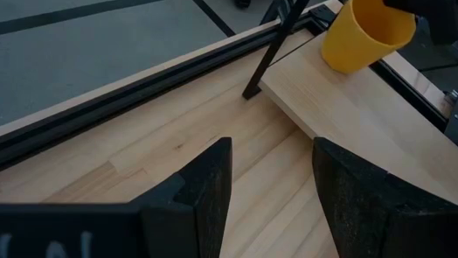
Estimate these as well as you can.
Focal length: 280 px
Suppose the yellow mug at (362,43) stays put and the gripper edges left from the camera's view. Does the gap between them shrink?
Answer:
no
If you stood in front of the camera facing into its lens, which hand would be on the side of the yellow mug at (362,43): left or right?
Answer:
left
